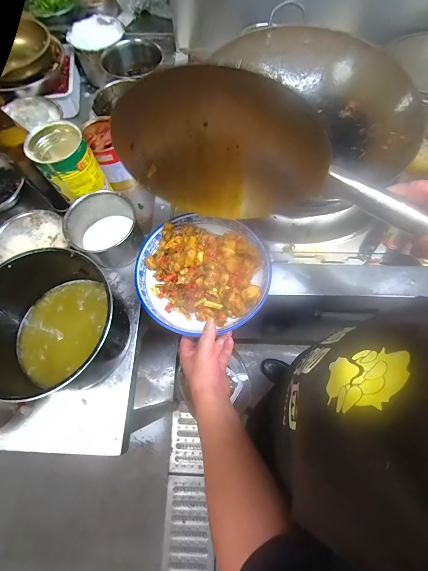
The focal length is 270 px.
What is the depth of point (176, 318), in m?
0.467
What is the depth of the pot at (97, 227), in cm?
54.7
